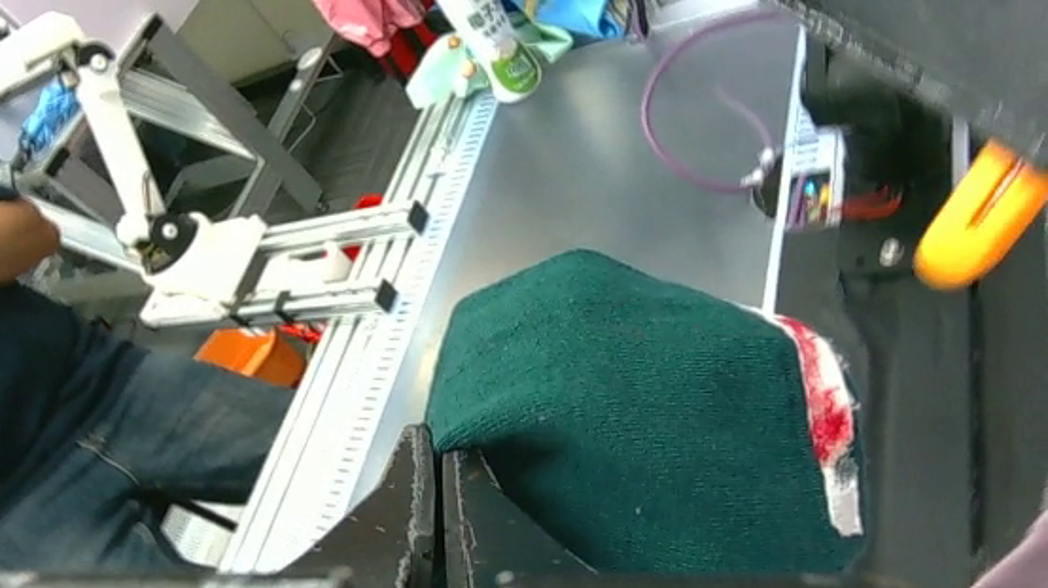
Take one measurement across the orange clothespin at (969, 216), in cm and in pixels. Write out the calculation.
Actual size ≈ 1.6 cm
Endpoints: (946, 201), (1010, 244)
Size in pixels = √((1010 − 946)² + (244 − 201)²) = 77 px
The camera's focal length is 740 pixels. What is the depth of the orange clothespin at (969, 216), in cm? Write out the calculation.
Depth = focal length × actual size / size in pixels = 740 × 1.6 / 77 = 15.4 cm
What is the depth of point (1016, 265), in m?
0.474
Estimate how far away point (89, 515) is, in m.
0.911
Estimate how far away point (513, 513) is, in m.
0.094
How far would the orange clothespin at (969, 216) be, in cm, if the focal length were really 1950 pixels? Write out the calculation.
Depth = focal length × actual size / size in pixels = 1950 × 1.6 / 77 = 40.5 cm
